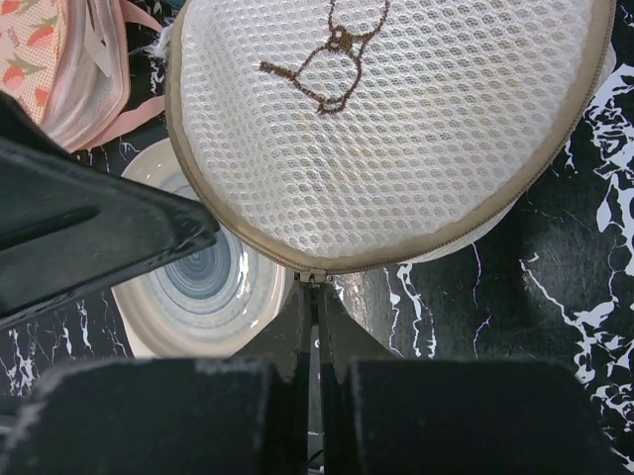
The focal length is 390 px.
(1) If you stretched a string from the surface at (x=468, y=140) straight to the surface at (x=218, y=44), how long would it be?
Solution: 0.108 metres
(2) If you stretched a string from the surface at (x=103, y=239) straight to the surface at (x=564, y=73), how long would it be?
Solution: 0.148 metres
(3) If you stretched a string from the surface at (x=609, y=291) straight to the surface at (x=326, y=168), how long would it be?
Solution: 0.176 metres
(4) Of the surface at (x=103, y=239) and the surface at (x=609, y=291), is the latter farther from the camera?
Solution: Yes
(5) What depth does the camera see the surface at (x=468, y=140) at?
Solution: 0.122 metres
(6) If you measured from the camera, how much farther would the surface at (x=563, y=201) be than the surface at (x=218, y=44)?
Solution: 0.053 metres
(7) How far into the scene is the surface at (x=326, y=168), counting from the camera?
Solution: 0.136 metres
